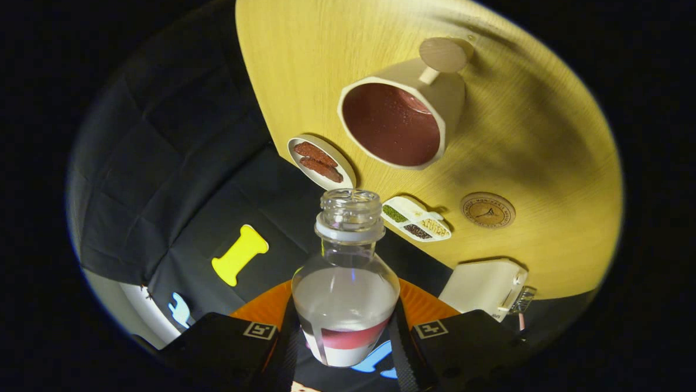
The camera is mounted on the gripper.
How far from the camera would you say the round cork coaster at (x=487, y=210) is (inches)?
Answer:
10.0 inches
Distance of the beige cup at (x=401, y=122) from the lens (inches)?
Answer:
6.5 inches
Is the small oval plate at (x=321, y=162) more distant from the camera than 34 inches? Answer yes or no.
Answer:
No
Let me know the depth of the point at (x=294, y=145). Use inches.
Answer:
18.6 inches
